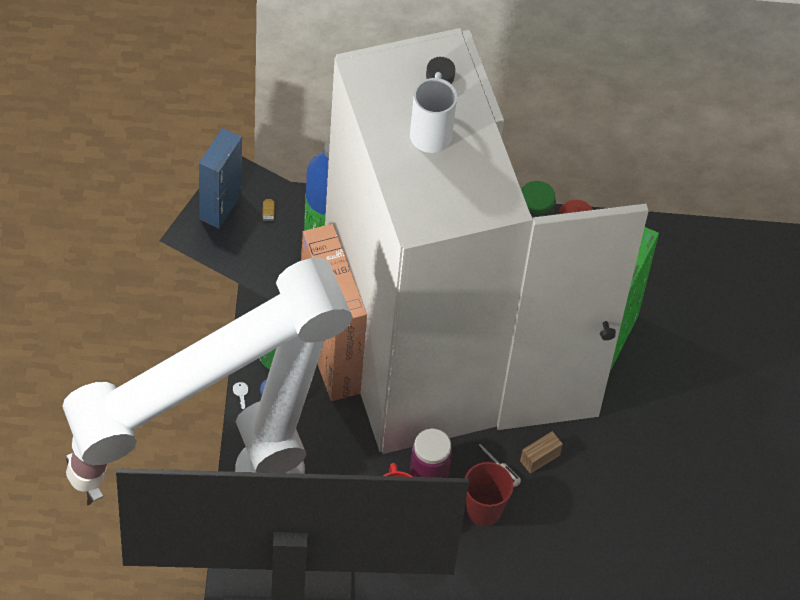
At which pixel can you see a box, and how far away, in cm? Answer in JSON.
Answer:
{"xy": [220, 178], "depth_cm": 506.6}

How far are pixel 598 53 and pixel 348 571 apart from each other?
1.149 meters

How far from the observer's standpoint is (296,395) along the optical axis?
464.7 cm

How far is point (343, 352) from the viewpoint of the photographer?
16.042ft

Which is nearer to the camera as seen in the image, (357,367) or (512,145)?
(357,367)

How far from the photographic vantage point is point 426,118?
4.404m

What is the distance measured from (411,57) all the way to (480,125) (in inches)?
6.69

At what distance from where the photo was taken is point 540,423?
5.025 meters

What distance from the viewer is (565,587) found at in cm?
487.2

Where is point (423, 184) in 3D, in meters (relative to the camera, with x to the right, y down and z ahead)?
(0.037, -0.183, 4.452)

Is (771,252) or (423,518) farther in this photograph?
(771,252)

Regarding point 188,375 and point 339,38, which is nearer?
point 188,375

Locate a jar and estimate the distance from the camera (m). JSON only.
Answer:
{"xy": [431, 454], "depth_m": 4.866}

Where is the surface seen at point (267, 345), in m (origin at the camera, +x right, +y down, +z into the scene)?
(-0.210, 0.072, 4.465)

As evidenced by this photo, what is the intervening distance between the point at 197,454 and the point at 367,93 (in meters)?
1.662

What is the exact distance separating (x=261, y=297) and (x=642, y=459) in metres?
0.752

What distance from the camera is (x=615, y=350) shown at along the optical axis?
5.030 meters

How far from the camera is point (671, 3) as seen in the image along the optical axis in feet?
16.732

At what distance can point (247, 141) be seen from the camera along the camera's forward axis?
6.423 m
